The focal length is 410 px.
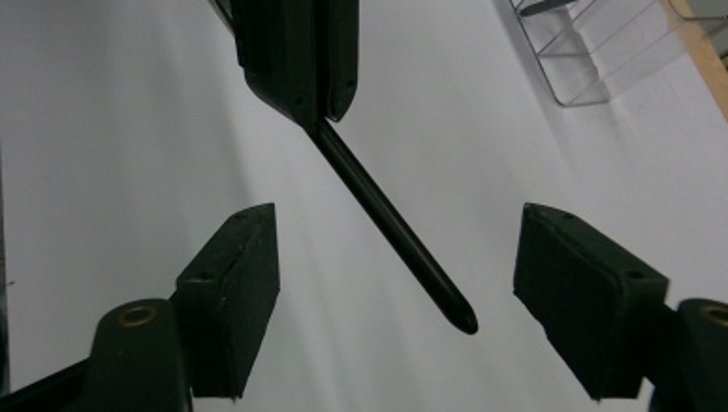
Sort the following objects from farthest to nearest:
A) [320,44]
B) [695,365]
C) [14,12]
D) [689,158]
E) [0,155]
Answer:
[689,158], [14,12], [0,155], [320,44], [695,365]

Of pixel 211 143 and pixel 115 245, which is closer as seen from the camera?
pixel 115 245

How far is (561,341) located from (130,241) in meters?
0.168

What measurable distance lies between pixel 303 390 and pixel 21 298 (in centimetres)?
11.7

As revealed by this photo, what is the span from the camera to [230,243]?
0.259 feet

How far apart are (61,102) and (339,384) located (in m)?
0.179

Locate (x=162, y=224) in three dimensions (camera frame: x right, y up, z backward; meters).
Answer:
(-0.089, -0.008, -0.180)

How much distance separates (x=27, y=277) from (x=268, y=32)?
0.141 m

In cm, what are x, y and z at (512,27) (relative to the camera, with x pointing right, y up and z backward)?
(11.1, 13.3, -30.3)

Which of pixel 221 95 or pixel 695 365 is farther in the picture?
pixel 221 95

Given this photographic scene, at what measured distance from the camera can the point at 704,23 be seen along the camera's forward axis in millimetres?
228

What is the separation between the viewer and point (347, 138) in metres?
0.226

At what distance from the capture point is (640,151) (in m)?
0.303

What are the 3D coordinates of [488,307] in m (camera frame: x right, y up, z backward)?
(0.066, -0.054, -0.219)

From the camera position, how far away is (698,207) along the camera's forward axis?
303 millimetres

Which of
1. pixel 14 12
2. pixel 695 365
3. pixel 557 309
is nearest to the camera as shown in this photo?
pixel 695 365

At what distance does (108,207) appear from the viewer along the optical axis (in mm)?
175

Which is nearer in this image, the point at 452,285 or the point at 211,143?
the point at 452,285

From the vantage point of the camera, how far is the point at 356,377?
185 mm

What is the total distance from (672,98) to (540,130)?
0.513 feet

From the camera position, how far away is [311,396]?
0.579ft

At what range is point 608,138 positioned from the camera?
29.7 cm

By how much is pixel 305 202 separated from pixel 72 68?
12.6 centimetres
